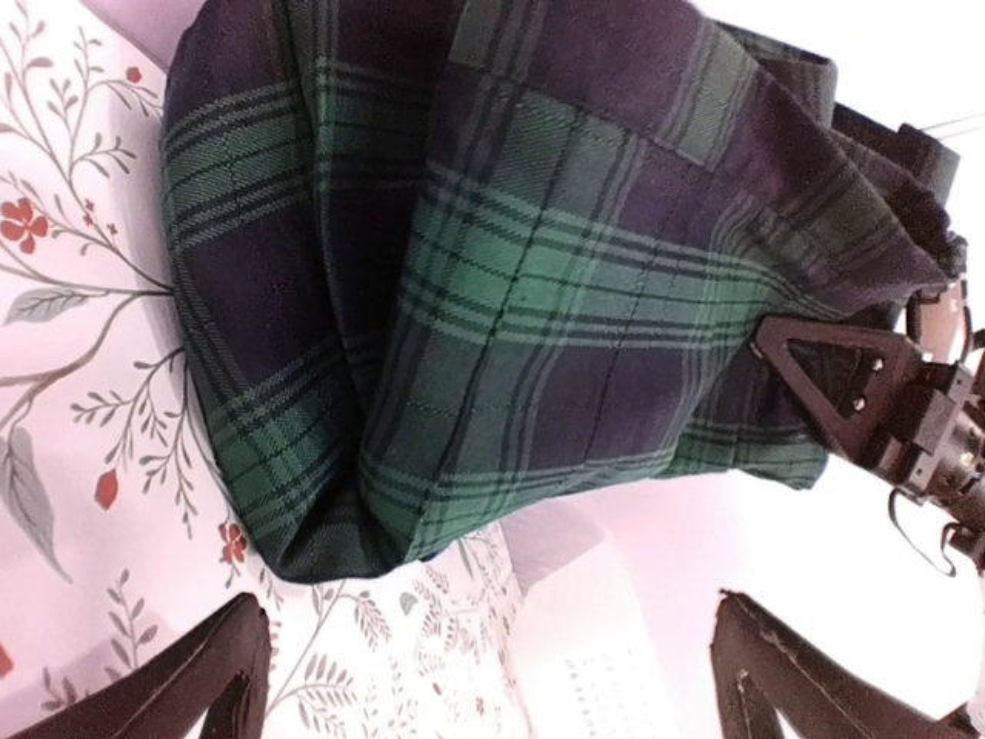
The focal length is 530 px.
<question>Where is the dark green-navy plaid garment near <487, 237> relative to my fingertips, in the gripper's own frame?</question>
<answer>left: 1 mm, up: 61 mm, forward: 60 mm</answer>
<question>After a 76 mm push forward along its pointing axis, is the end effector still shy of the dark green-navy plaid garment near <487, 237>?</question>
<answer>no</answer>
